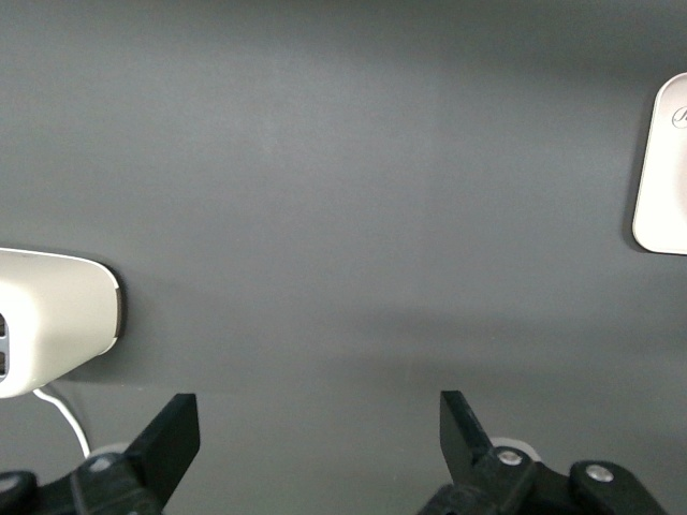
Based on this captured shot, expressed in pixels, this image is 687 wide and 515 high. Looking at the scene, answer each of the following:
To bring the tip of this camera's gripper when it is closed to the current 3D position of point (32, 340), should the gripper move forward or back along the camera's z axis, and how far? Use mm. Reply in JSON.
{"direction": "forward", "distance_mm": 257}

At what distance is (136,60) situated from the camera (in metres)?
0.529

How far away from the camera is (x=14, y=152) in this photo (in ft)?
1.809

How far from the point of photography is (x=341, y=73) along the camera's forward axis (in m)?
0.523

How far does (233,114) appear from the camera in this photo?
535 mm

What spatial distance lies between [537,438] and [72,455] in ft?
2.227

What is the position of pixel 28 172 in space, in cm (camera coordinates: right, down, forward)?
(-42.8, -12.1, 55.5)

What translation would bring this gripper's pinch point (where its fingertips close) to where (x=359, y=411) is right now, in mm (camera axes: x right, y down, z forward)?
(28, 149, 423)

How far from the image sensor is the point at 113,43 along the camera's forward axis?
52.7cm

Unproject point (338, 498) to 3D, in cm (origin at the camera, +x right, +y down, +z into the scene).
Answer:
(-1.2, 34.8, 60.8)

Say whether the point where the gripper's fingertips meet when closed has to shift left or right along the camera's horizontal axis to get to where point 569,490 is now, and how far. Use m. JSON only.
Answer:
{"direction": "right", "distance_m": 0.064}

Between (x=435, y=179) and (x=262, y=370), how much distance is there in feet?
1.154

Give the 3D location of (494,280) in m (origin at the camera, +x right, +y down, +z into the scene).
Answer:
(0.197, 0.025, 0.555)

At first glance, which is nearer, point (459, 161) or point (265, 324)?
point (459, 161)

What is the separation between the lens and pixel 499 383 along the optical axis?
575mm

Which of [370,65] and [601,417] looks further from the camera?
[601,417]

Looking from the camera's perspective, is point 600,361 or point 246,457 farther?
point 246,457

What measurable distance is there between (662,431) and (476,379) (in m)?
0.272

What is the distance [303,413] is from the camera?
591mm

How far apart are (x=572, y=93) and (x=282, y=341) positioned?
0.495m

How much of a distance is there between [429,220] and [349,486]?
1.318 ft

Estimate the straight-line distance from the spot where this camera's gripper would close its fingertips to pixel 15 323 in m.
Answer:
0.405

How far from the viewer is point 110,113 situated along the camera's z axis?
54.0 centimetres

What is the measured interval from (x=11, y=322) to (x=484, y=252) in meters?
0.540

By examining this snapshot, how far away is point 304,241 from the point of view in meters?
0.556
